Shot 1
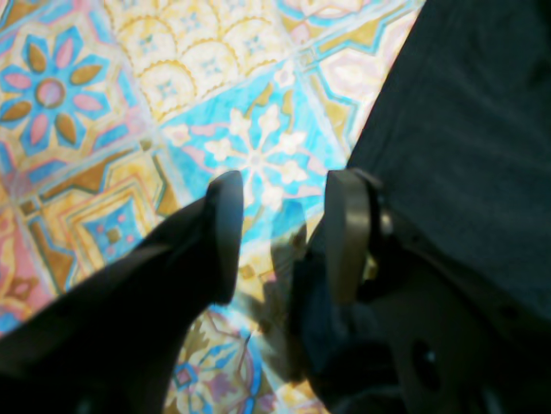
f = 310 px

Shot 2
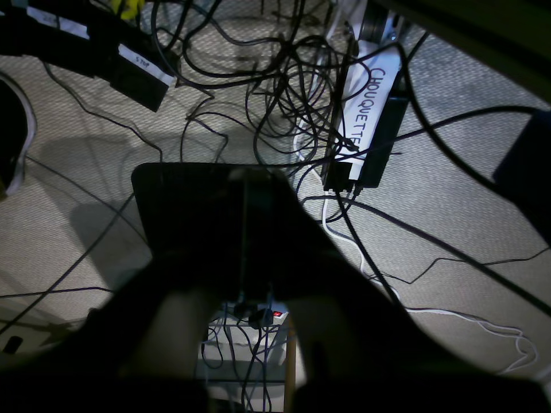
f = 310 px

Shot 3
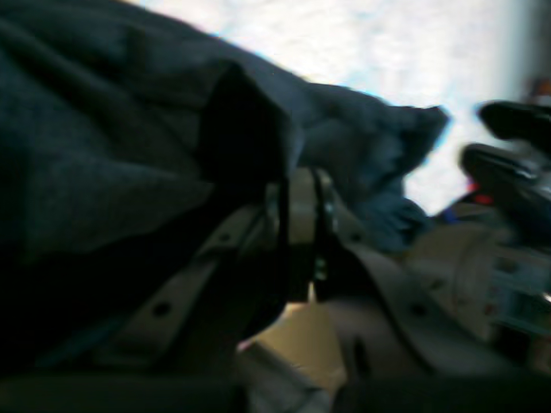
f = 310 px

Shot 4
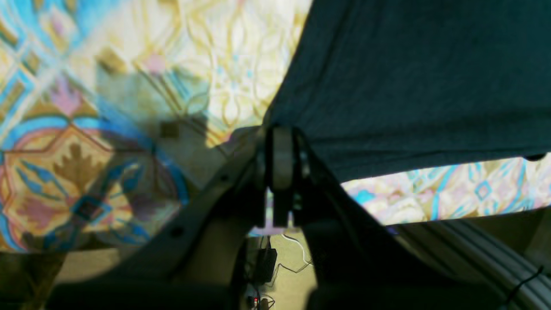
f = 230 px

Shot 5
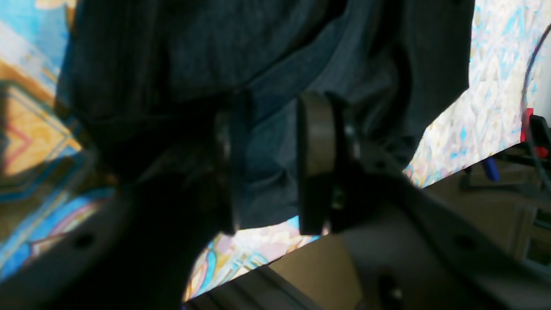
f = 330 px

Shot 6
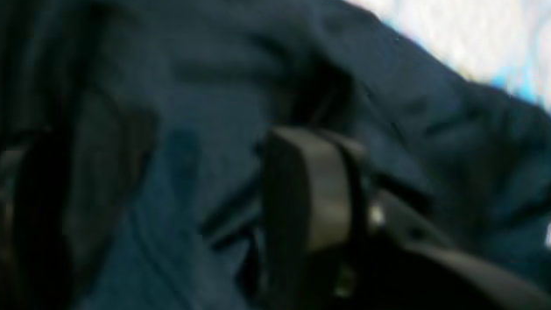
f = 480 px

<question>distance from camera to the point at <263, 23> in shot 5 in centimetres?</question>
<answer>13.6 centimetres</answer>
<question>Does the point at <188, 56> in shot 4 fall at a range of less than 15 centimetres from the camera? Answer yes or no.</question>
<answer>Yes</answer>
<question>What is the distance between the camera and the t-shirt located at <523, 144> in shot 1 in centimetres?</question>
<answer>17.4 centimetres</answer>
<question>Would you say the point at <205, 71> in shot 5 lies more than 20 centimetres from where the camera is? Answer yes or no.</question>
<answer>No</answer>
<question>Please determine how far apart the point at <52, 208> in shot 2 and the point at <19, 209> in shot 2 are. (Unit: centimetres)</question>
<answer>10.9 centimetres</answer>
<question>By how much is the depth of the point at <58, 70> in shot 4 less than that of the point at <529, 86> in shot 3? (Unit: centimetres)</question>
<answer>67.3 centimetres</answer>
